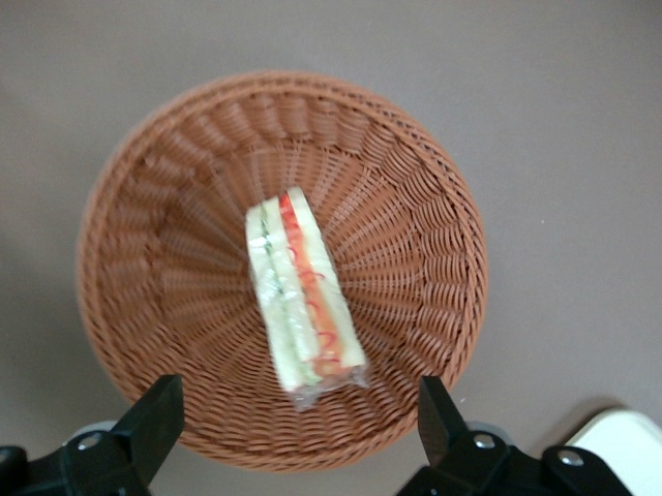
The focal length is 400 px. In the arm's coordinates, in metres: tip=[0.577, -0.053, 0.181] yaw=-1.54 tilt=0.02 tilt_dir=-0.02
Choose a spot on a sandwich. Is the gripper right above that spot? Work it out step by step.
Sandwich: pixel (302, 300)
Going straight down, the gripper lands at: (311, 329)
Gap right in the picture: about -0.006 m
Gap up in the picture: about 0.013 m
Picture right, in the arm's axes = (cos(yaw), sin(yaw)) = (cos(-1.54), sin(-1.54)) = (0.031, -1.000)
Picture up, in the arm's axes = (-sin(yaw), cos(yaw)) = (1.000, 0.031)
Move = gap right * picture right + gap up * picture up = -0.006 * (0.031, -1.000) + 0.013 * (1.000, 0.031) = (0.013, 0.006) m
Goal = tip + move = (0.577, -0.053) + (0.013, 0.006) = (0.590, -0.047) m
Distance to move = sqrt(0.013^2 + 0.006^2) = 0.014 m
Lined up (within 0.02 m)? 0.014 < 0.02, so yes
